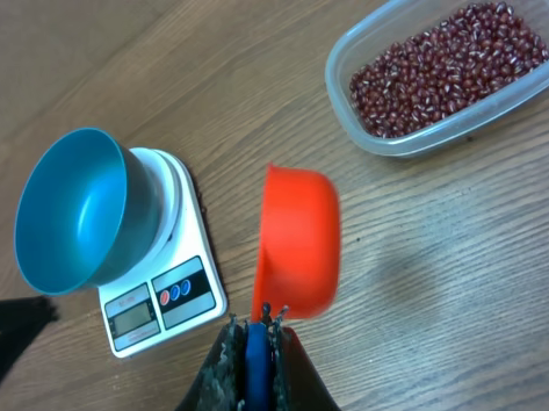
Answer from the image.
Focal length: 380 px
I'm about to grab the blue bowl seen at (91,204). How wide is it?

16.5 centimeters

Looking at this photo, what's the depth of the blue bowl seen at (91,204)?

44.0 centimeters

